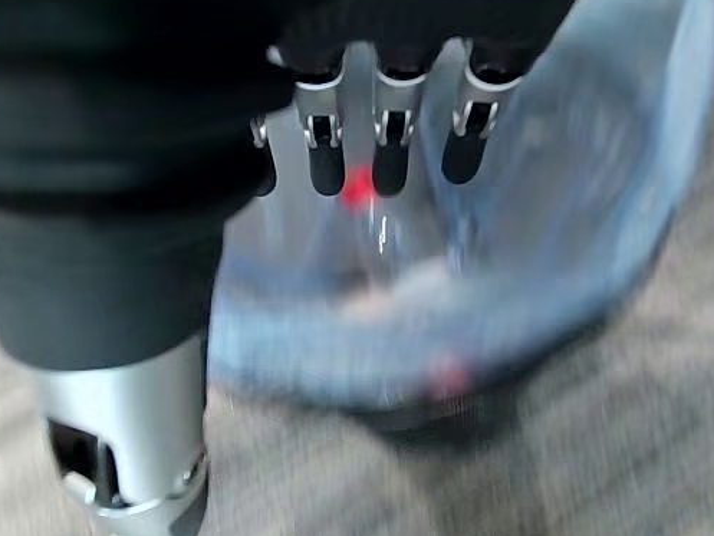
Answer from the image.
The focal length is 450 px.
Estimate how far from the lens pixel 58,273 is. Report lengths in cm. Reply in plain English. It's 7 centimeters away.
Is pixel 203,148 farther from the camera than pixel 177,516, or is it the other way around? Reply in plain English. Pixel 177,516 lies farther out.
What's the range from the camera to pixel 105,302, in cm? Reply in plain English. The camera is 7 centimeters from pixel 105,302.
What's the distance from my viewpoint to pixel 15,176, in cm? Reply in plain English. 6 centimeters, roughly.
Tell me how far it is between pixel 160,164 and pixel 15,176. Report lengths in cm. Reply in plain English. Approximately 2 centimeters.
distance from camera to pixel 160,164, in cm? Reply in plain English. It's about 6 centimeters away.
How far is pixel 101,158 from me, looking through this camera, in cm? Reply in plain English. Somewhere near 6 centimeters.
